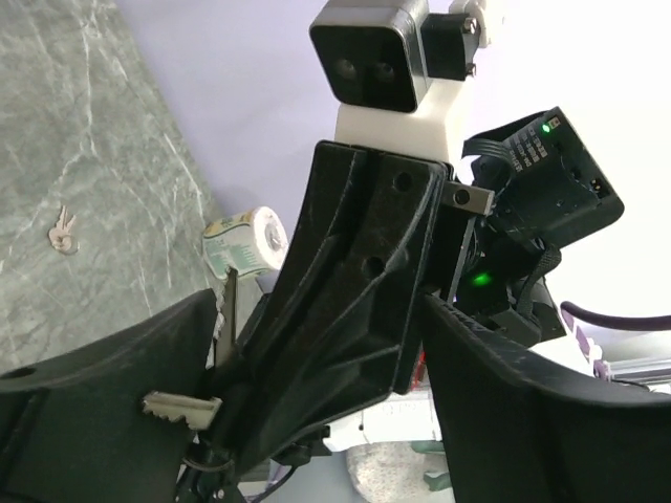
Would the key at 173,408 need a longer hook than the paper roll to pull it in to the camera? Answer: No.
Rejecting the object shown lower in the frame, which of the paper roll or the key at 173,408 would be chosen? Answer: The paper roll.
